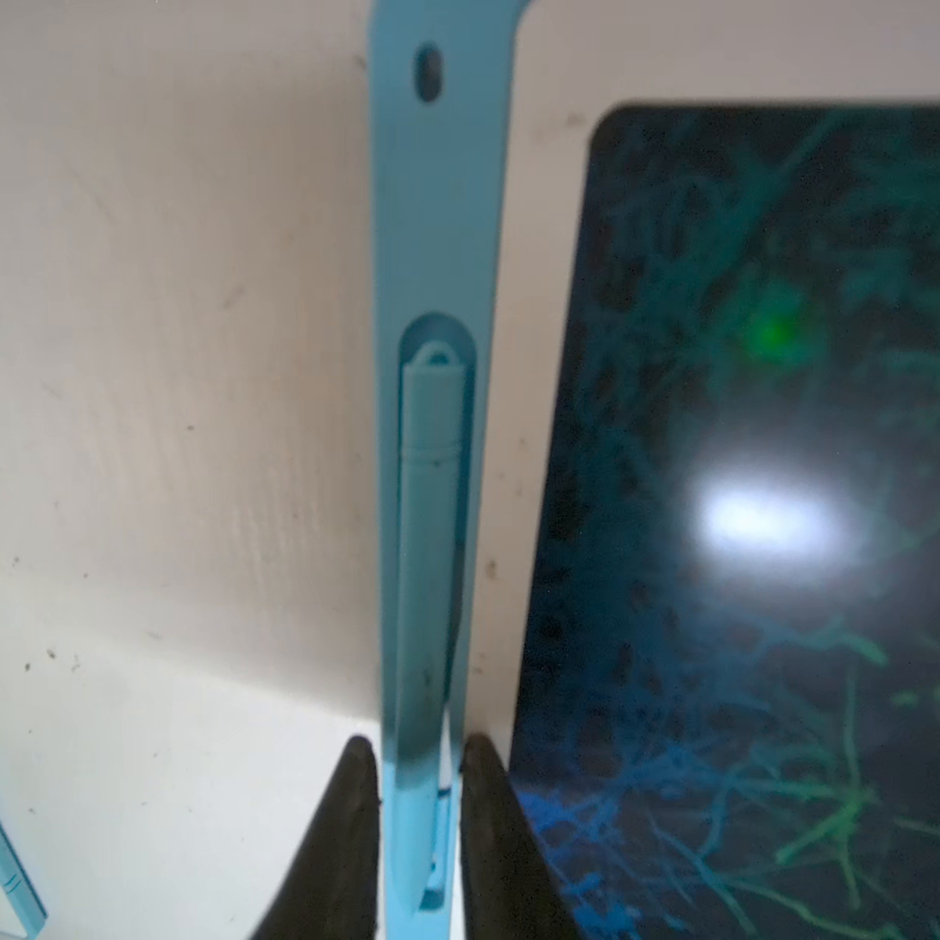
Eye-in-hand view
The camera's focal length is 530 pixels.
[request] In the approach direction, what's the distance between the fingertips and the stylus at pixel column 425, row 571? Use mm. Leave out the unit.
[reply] 5
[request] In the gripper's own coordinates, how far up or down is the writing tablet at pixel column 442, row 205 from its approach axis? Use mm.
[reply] 86 up
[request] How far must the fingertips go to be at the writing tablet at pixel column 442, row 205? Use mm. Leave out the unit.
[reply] 86
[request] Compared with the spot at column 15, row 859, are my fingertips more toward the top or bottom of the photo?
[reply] top
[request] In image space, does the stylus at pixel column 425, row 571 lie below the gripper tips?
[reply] no
